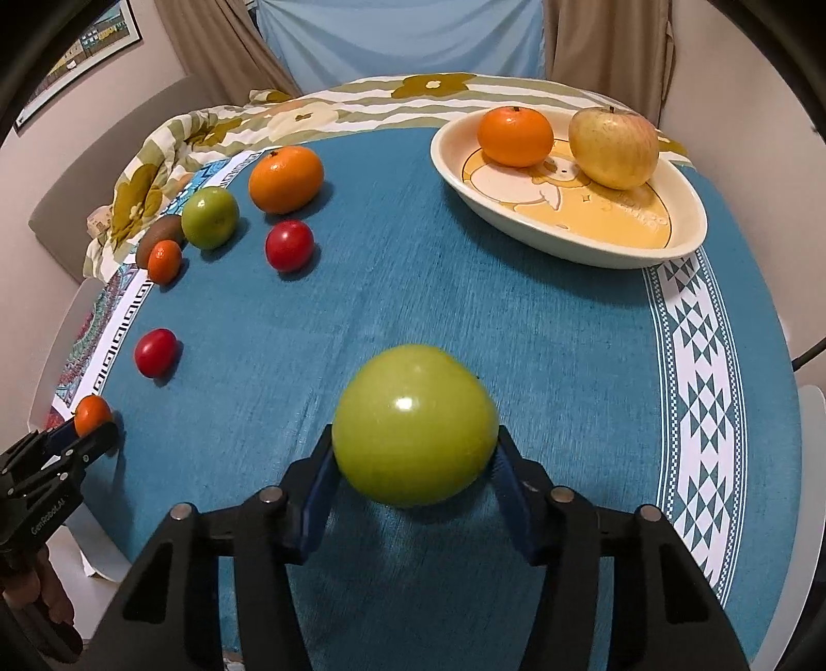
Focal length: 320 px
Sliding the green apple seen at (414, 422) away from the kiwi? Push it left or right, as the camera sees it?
Right
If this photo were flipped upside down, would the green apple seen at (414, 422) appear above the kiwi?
Yes
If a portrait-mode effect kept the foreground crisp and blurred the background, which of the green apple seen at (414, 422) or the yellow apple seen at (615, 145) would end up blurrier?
The yellow apple
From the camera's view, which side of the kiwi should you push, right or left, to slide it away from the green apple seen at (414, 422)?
Right
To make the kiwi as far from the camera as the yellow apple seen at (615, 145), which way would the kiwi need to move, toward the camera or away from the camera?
Toward the camera
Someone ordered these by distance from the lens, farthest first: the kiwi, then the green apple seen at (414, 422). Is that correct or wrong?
Correct
